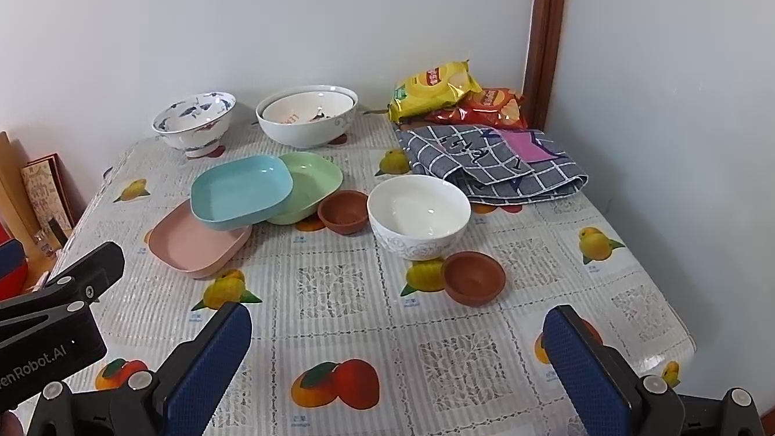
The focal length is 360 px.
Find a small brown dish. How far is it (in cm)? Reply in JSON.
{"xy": [472, 277], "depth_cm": 39.9}
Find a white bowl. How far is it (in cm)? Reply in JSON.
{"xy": [417, 215], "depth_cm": 46.5}
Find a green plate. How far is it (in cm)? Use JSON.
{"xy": [317, 178], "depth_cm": 56.0}
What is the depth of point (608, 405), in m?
0.067
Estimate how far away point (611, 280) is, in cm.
39.8
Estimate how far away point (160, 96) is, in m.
0.659
